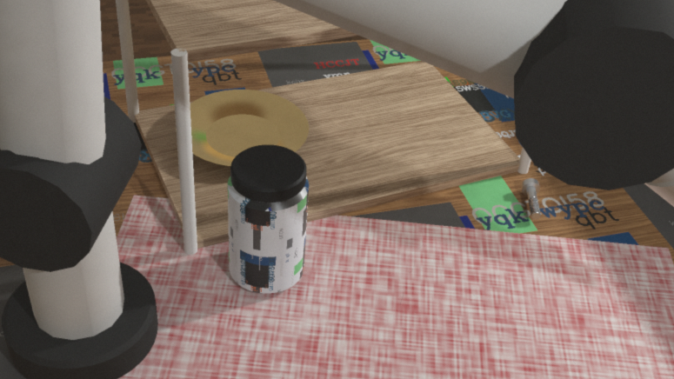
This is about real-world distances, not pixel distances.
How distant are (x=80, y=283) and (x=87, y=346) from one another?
61 mm

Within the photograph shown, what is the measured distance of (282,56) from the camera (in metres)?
1.09

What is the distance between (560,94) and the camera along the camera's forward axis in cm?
39.6

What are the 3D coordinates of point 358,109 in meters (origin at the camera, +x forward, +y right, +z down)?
(0.987, 0.025, -0.093)

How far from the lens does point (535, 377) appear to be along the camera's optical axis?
2.349 feet

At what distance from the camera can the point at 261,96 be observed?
0.97 m

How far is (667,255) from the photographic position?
0.84 metres

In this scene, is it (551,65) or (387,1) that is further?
(387,1)

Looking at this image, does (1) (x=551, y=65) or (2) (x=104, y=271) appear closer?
(1) (x=551, y=65)

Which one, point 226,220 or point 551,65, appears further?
point 226,220

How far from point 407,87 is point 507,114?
0.12 metres

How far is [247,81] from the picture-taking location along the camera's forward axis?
1.04 metres

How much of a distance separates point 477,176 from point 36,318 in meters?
0.47

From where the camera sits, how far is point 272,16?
0.72 m

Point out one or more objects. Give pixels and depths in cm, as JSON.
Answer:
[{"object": "jar", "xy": [267, 218], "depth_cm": 70.4}, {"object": "bolt", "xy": [531, 192], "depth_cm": 88.6}, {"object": "plate", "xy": [243, 123], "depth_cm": 94.3}]

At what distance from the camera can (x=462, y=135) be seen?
96.2 centimetres

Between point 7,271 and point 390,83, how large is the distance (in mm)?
495

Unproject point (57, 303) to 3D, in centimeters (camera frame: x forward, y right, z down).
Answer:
(64.5, -21.1, 8.7)
